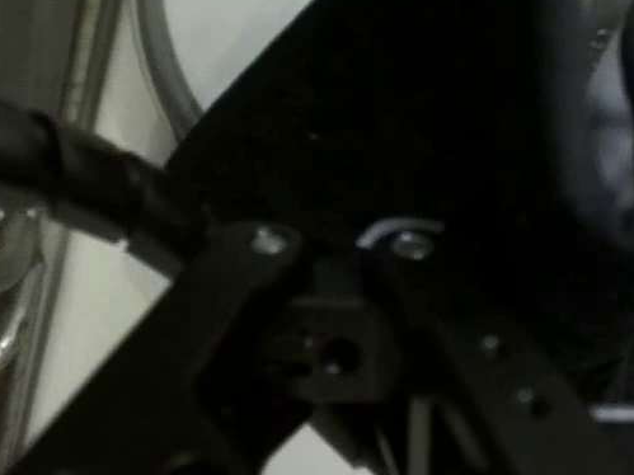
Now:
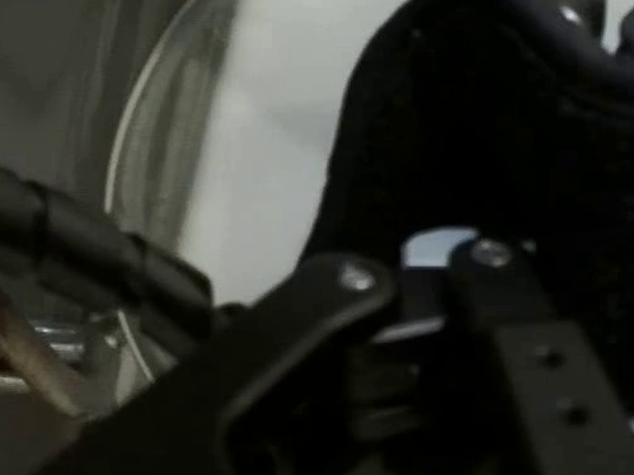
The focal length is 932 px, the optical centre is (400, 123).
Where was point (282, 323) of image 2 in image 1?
on the gripper
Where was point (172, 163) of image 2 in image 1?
[85, 49]
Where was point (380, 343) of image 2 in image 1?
on the gripper
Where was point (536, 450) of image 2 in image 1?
on the gripper
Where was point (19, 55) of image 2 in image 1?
out of view
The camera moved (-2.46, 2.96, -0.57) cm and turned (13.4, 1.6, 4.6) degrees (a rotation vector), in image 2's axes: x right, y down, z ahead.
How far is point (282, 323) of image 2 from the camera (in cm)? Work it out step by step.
Same point in image 1: it moves with the camera, so can't triangulate
Depth ≈ 11.0 cm
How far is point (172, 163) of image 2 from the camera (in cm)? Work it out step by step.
Same point in image 1: (85, 49)
Lens distortion: small
With the camera's turn undone = (85, 49) rotated by (-13.4, -1.6, -4.6) degrees = (55, 296)
Shift in y = 296 − 163 = 133 px
Pixels from centre = 296 − 123 = 173 px
Depth = (focal length × move down − pixels from centre × move ahead) ÷ shift = (932 × 2.96 − 173 × (-0.57)) ÷ 133 = (2758.72 − (-98.61)) ÷ 133 = 2857.33 ÷ 133 = 21.5 cm
